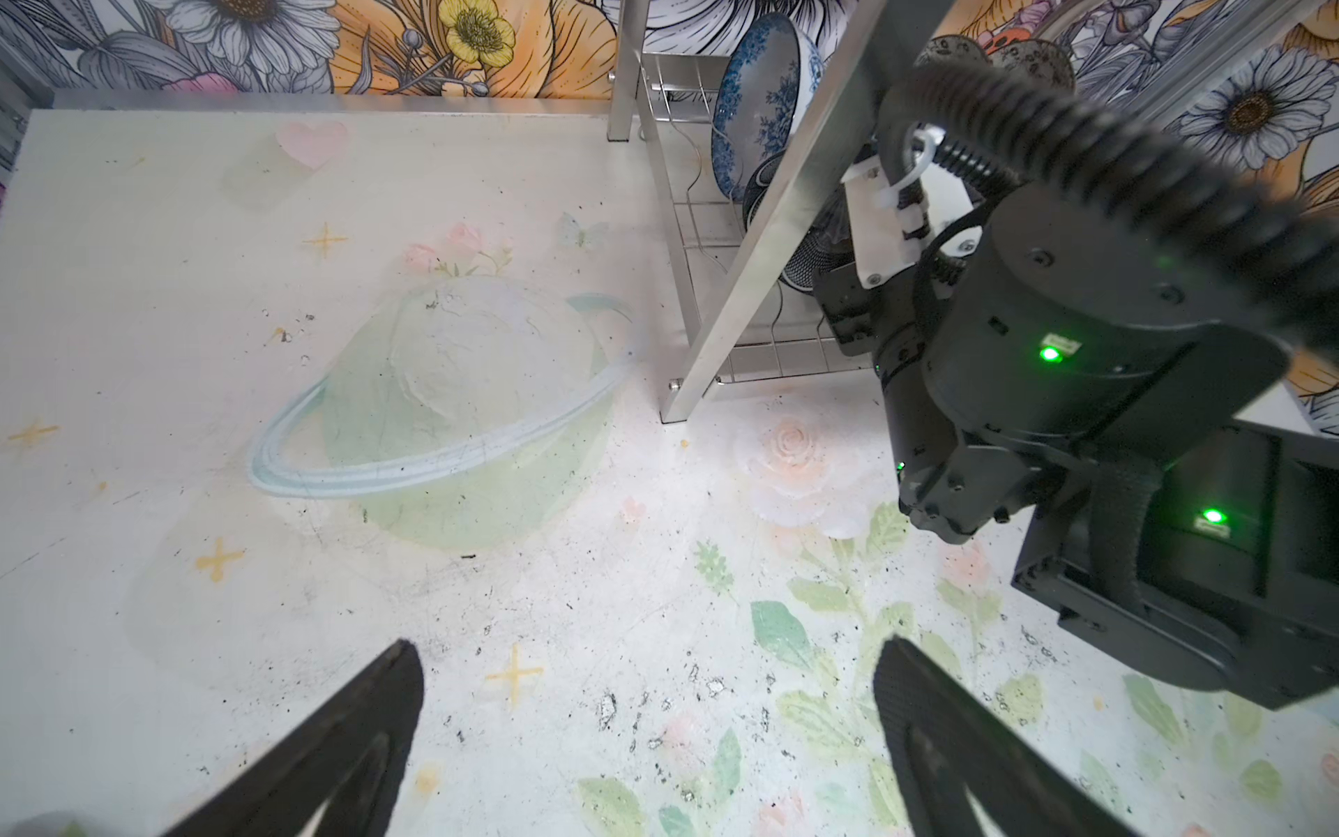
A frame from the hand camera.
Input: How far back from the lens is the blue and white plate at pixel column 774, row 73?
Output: Somewhere near 37 centimeters.
